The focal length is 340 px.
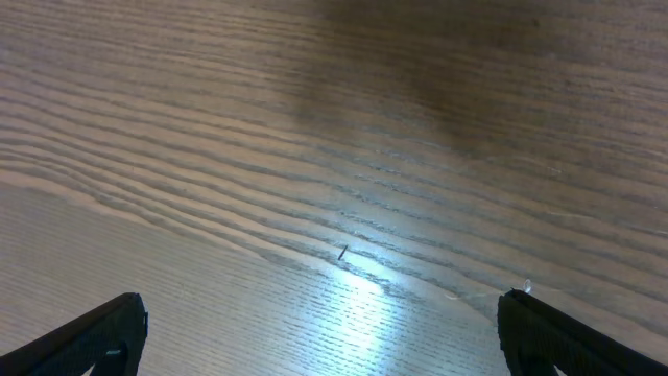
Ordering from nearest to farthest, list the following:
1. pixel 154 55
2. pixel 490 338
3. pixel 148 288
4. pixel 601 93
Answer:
pixel 490 338 < pixel 601 93 < pixel 154 55 < pixel 148 288

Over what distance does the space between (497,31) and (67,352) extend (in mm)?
199

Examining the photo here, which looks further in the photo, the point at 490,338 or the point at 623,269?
the point at 623,269

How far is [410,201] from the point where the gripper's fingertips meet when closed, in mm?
107

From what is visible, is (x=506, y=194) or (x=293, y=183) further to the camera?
(x=293, y=183)

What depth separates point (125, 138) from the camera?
0.221 m

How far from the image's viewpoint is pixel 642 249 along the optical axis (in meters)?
0.169

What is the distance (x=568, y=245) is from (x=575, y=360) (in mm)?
142

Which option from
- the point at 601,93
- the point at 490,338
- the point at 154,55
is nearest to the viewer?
the point at 490,338

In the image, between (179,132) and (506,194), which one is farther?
(179,132)

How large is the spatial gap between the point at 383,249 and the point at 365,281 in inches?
0.91

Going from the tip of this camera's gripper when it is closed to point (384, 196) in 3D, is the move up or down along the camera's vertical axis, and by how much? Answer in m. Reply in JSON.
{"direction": "up", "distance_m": 0.029}

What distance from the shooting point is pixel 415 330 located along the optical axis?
0.657 feet

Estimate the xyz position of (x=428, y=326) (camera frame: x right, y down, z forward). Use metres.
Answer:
(0.054, 0.081, 0.199)

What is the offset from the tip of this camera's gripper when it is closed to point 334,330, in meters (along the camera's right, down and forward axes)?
(0.000, 0.055, 0.116)

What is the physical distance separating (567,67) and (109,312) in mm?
205

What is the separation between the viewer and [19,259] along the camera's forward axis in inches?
10.13

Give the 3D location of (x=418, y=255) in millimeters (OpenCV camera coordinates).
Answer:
(47, 38, 193)

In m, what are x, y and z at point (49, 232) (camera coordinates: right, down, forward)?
(-0.211, 0.032, 0.247)

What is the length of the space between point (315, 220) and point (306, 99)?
7.0cm

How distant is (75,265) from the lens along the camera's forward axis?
0.811 ft

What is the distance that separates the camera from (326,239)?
0.666 ft

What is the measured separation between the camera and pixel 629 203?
167 millimetres

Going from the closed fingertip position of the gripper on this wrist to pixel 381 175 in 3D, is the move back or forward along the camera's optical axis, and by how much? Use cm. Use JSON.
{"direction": "forward", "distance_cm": 9.5}

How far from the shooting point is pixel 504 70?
0.555 feet

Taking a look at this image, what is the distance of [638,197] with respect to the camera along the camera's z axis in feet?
0.544

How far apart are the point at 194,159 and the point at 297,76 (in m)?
0.084
